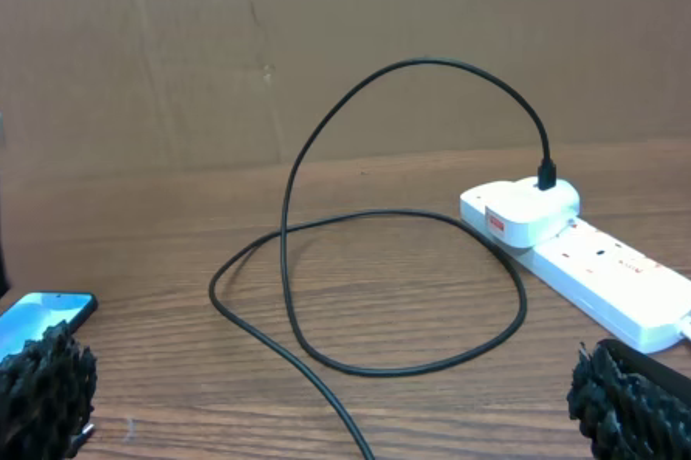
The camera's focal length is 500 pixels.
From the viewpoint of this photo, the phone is 0.415 m away.
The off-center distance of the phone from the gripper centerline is 0.254 m left.
